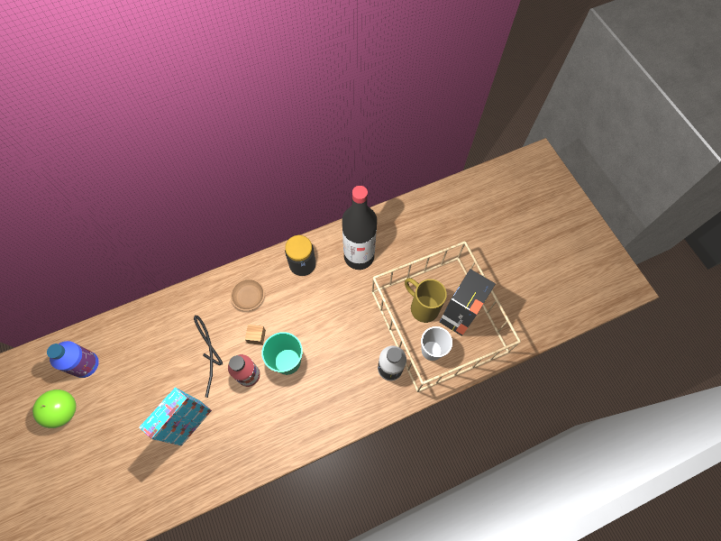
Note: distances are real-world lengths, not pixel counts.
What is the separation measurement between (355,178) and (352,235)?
2.226 ft

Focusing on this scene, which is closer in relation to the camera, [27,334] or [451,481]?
[27,334]

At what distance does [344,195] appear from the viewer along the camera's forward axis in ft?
5.913

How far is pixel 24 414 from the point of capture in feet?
3.713

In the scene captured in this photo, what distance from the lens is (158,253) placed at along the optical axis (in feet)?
5.325

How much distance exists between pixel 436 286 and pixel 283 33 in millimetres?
635

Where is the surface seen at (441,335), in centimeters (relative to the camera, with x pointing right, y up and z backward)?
(18.0, -14.6, -115.5)

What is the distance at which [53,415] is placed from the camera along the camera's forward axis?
1066 millimetres

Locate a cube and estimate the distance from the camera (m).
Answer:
(255, 334), 1.167 m

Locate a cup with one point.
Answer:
(435,343)

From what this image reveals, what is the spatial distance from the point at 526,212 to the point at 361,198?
54.1 cm

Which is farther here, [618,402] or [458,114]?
[618,402]

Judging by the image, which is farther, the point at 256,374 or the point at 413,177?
the point at 413,177

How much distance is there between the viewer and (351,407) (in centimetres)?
114.3

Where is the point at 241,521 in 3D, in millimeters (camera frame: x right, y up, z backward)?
(-421, -892, -1840)

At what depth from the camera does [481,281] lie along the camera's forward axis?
3.551 feet

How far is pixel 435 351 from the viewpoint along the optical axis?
1188mm

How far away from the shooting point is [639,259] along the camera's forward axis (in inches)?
83.93

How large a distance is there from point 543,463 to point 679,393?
102.6cm

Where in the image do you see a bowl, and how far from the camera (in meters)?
(247, 294), 1.238 meters
